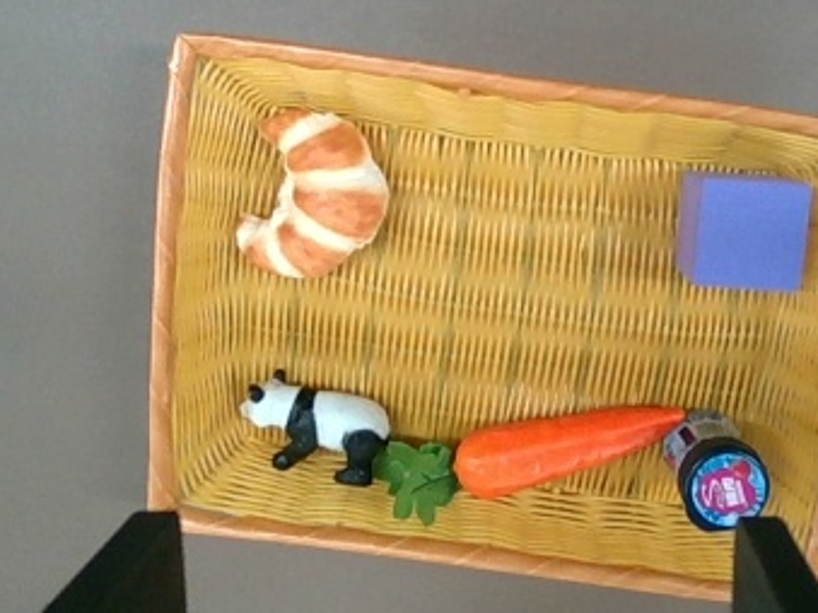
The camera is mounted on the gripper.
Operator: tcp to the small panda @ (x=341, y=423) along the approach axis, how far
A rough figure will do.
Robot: ~0.39 metres
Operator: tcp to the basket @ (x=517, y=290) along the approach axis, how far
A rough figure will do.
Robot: ~0.42 metres
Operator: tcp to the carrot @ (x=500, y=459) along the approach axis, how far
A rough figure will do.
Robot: ~0.39 metres
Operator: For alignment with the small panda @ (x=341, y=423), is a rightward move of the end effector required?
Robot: no
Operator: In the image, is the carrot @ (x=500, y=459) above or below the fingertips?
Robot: above
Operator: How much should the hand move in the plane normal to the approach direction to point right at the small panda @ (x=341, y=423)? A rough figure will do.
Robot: left 0.10 metres, down 0.10 metres
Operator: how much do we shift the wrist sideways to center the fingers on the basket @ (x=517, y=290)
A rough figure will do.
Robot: right 0.01 metres
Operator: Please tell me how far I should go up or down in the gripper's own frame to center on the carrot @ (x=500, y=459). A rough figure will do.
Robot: down 0.12 metres
